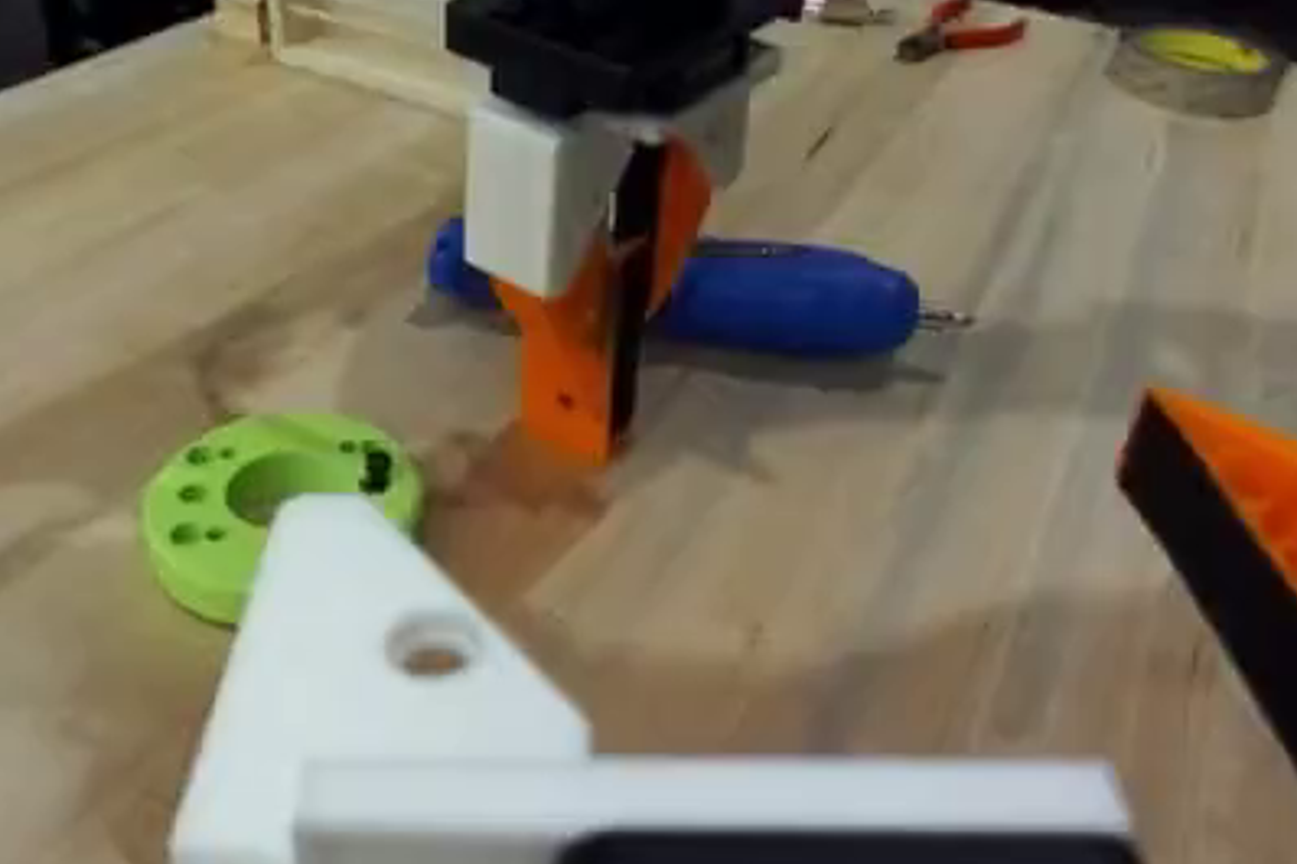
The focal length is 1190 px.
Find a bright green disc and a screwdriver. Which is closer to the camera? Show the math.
Bright green disc: at (262, 458), depth ≈ 39.9 cm
Screwdriver: at (783, 301), depth ≈ 47.7 cm
Comparison: 39.9 < 47.7
Closer to the camera: bright green disc
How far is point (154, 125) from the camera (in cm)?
65.3
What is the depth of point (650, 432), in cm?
45.6
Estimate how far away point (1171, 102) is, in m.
0.764
